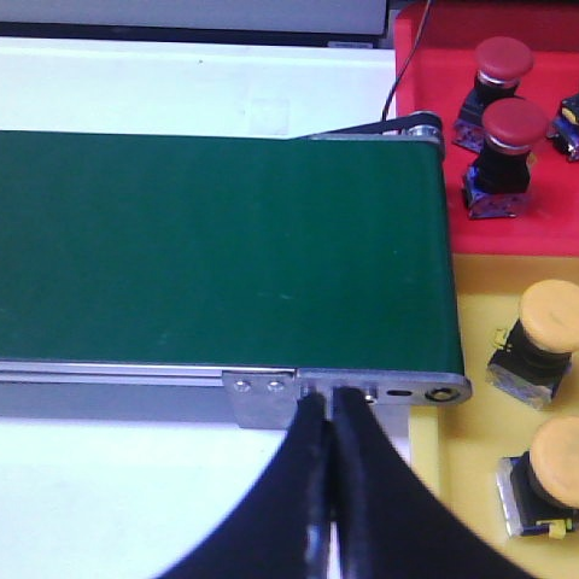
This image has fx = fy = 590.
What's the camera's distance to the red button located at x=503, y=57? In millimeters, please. I'd estimate 384mm.
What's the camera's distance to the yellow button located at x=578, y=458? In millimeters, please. I'd estimate 239mm.
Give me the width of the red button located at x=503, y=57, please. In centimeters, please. 3.6cm or so.
